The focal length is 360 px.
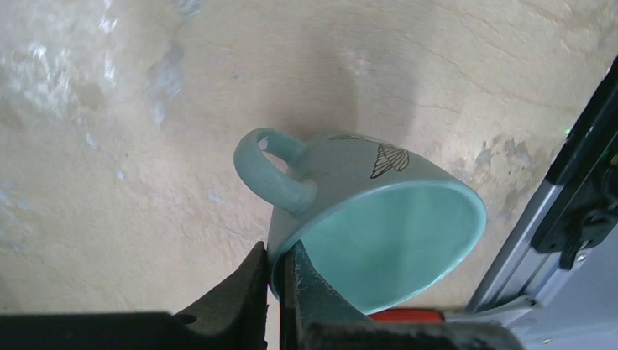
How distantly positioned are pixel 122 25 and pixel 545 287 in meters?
0.411

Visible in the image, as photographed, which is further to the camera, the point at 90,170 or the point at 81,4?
the point at 90,170

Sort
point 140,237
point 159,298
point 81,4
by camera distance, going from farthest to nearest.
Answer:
point 159,298 > point 140,237 > point 81,4

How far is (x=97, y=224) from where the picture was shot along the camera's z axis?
0.653 feet

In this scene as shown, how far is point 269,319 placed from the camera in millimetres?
123

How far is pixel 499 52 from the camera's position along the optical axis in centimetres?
20.0

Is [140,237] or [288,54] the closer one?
[288,54]

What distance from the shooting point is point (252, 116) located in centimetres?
18.5

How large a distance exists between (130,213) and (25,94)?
0.077 meters

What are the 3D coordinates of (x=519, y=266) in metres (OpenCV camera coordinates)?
(0.192, 0.084, 0.330)

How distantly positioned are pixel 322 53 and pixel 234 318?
13.8cm

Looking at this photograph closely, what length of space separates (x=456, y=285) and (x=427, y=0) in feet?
0.841

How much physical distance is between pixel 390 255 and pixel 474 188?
0.121m

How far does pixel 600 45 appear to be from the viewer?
0.215m

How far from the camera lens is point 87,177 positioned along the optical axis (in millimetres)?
182

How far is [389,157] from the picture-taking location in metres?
0.128

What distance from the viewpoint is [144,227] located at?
208mm

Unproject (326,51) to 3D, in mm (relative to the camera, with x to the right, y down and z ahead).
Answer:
(8, -59, 176)

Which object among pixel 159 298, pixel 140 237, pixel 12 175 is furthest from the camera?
pixel 159 298

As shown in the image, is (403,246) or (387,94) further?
(387,94)

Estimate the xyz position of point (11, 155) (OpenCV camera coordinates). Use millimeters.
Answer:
(-141, -9, 166)

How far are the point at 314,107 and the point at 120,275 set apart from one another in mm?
163

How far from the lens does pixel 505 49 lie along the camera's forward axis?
0.200 m
